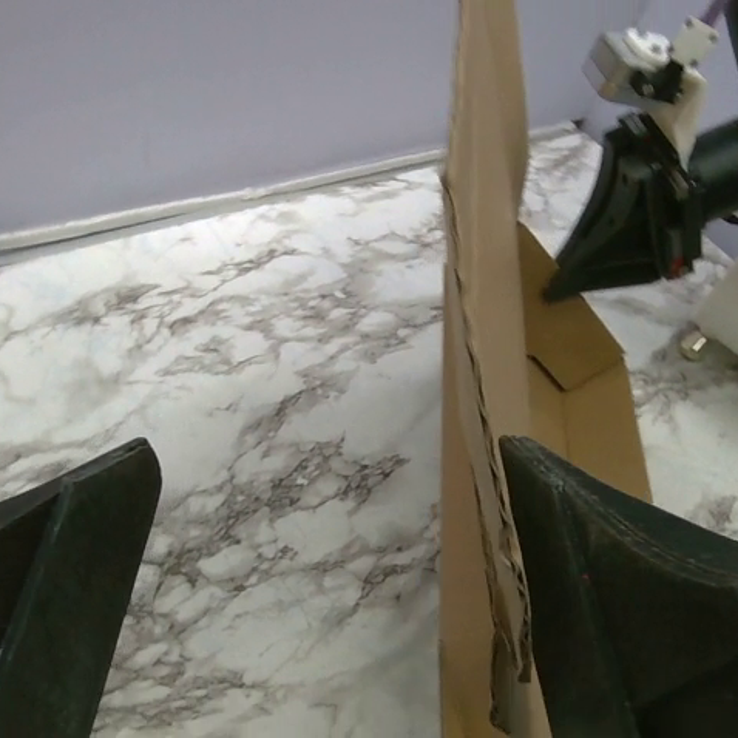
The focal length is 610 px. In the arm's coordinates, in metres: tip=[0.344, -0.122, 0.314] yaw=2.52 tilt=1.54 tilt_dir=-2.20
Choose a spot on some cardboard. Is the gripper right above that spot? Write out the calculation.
Cardboard: at (551, 402)
Going straight down, the gripper lands at: (253, 694)
Gap right in the picture ≈ 0.228 m
Gap up in the picture ≈ 0.224 m
Picture right, in the arm's axes = (cos(yaw), sin(yaw)) = (cos(2.52), sin(2.52)) = (-0.813, 0.582)
Picture up, in the arm's axes = (-sin(yaw), cos(yaw)) = (-0.582, -0.813)
Move = gap right × picture right + gap up × picture up = 0.228 × (-0.813, 0.582) + 0.224 × (-0.582, -0.813) = (-0.316, -0.049) m
Target = tip + move = (0.344, -0.122) + (-0.316, -0.049) = (0.028, -0.171) m
Length of the move = √((-0.316)² + (-0.049)²) = 0.320 m
Lined up (within 0.02 m)? 0.320 ≥ 0.02, so no
